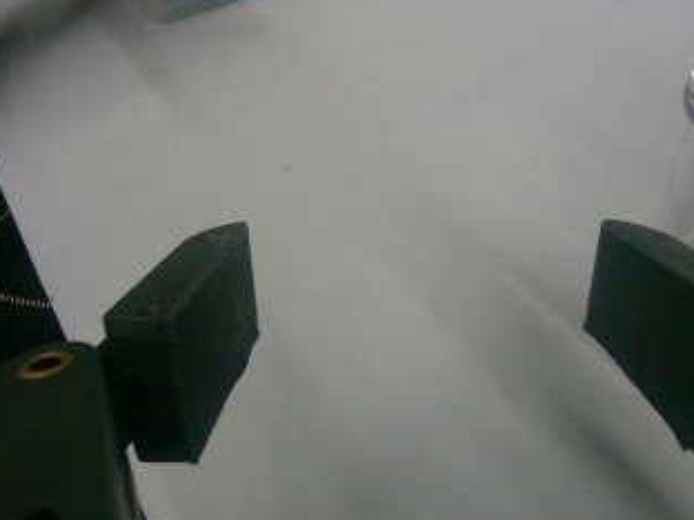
Depth-wise, of the surface at column 537, row 283 and the surface at column 554, row 23, the nearer is the surface at column 537, row 283.
The surface at column 554, row 370 and the surface at column 321, row 238 differ in depth, and the closer of them is the surface at column 554, row 370.
Given the surface at column 328, row 278 and the surface at column 528, row 381, the farther one from the lens is the surface at column 328, row 278.
Going straight from the surface at column 554, row 370 to the surface at column 321, row 238 covers 90 mm.
The distance between the camera and the surface at column 461, row 45 comes out to 189 mm.
The real-world distance between the surface at column 554, row 23 and the surface at column 528, row 381 is approximately 134 mm.
